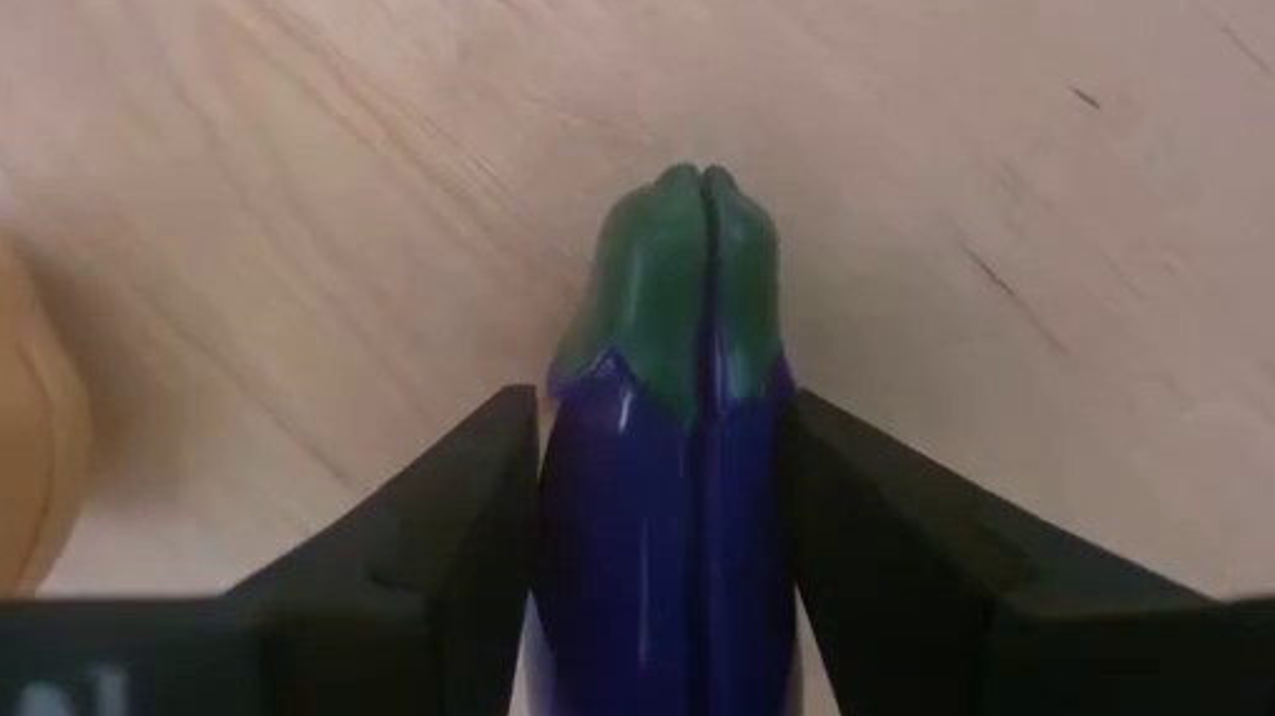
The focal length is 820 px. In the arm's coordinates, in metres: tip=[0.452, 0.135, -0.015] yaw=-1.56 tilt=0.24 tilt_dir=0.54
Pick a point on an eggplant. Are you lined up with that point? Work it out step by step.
Eggplant: at (668, 461)
Where the gripper would land: (673, 421)
Offset right in the picture ≈ 0.000 m
Offset up in the picture ≈ 0.004 m
Picture right, in the arm's axes = (cos(yaw), sin(yaw)) = (cos(-1.56), sin(-1.56)) = (0.011, -1.000)
Picture up, in the arm's axes = (-sin(yaw), cos(yaw)) = (1.000, 0.011)
Move = offset right × picture right + offset up × picture up = 0.000 × (0.011, -1.000) + 0.004 × (1.000, 0.011) = (0.004, 0.000) m
Goal = tip + move = (0.452, 0.135) + (0.004, 0.000) = (0.456, 0.135) m
Length of the move = √(0.004² + 0.000²) = 0.004 m
Lined up (within 0.02 m)? 0.004 < 0.02, so yes
